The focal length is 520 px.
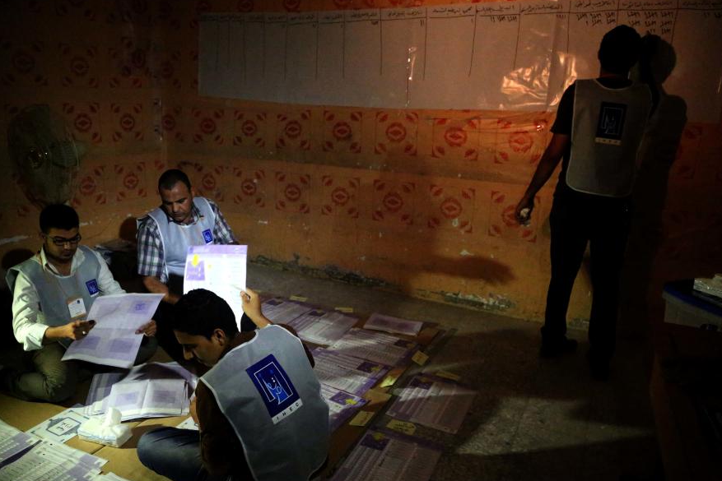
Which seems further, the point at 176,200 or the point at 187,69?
the point at 187,69

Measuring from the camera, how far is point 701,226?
2.94 meters

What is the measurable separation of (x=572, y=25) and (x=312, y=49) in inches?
71.6

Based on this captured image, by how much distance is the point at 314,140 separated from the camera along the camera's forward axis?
13.1 ft

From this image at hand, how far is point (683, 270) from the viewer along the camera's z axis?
3033 mm

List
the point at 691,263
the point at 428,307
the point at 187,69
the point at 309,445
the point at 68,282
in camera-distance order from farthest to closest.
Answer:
1. the point at 187,69
2. the point at 428,307
3. the point at 691,263
4. the point at 68,282
5. the point at 309,445

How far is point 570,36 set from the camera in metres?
3.04

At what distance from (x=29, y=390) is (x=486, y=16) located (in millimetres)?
3238

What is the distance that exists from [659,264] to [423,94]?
183 cm

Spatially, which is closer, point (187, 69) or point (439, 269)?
point (439, 269)

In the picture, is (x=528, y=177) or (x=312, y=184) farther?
(x=312, y=184)

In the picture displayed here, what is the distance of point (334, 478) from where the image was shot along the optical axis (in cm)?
204

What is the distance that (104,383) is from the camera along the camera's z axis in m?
2.57

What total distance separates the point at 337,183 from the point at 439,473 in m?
2.40

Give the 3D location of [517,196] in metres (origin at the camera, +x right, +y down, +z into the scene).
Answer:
(1.02, -0.28, 3.36)

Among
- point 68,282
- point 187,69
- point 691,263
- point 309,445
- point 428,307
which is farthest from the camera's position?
point 187,69

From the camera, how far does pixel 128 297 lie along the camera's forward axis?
2368mm

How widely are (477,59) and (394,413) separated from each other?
88.3 inches

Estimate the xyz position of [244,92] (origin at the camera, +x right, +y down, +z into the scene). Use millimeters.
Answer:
(-941, -1202, 4199)

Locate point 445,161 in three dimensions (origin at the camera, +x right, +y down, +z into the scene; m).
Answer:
(0.58, -0.54, 3.55)

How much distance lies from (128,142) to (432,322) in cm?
294

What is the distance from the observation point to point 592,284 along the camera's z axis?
311 centimetres

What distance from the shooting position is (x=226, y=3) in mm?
4104
